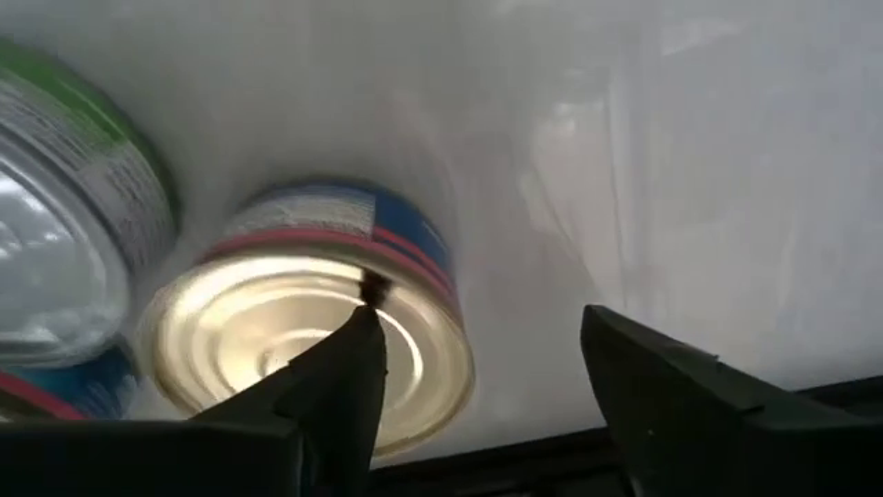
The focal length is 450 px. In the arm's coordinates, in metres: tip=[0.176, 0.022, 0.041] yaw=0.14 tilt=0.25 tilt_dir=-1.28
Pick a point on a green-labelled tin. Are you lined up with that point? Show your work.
Green-labelled tin: at (69, 235)
Going straight down, the gripper lands at: (476, 223)
Error right in the picture ≈ -0.106 m
Error up in the picture ≈ 0.017 m, after correcting for the viewing angle (in raw pixels, the point is below the landing spot)
Picture right, in the arm's axes = (cos(yaw), sin(yaw)) = (cos(0.14), sin(0.14)) = (0.990, 0.140)
Picture up, in the arm's axes = (-sin(yaw), cos(yaw)) = (-0.140, 0.990)
Move = error right · picture right + error up · picture up = -0.106 · (0.990, 0.140) + 0.017 · (-0.140, 0.990) = (-0.107, 0.002) m
Goal = tip + move = (0.176, 0.022) + (-0.107, 0.002) = (0.069, 0.024) m
Length of the move = √((-0.107)² + 0.002²) = 0.107 m
Lined up (within 0.02 m)? 0.107 ≥ 0.02, so no
